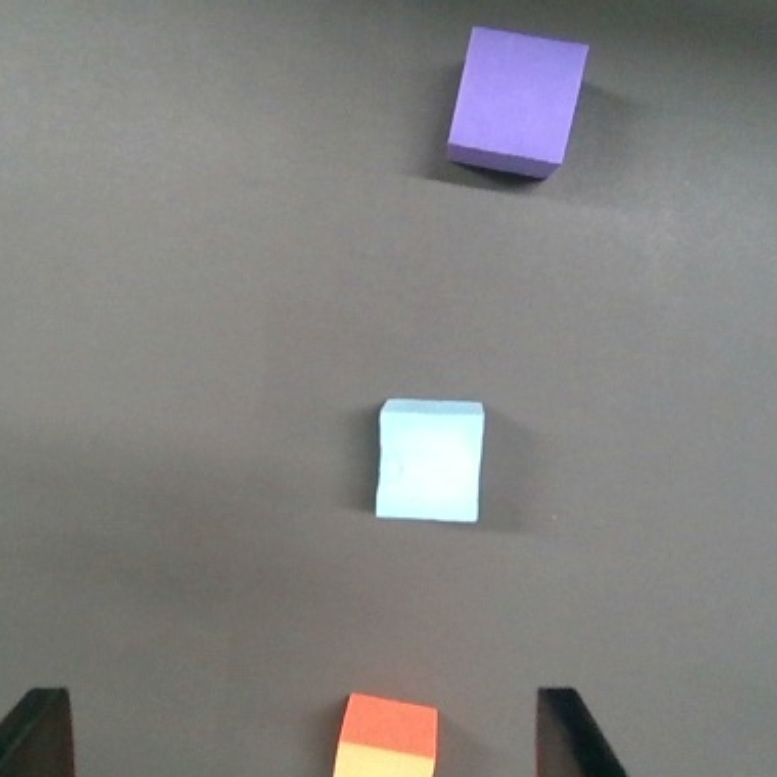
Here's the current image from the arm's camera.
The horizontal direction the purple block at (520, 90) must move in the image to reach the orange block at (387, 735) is left.
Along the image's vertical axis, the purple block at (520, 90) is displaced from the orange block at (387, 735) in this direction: up.
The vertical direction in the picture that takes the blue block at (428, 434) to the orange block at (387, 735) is down.
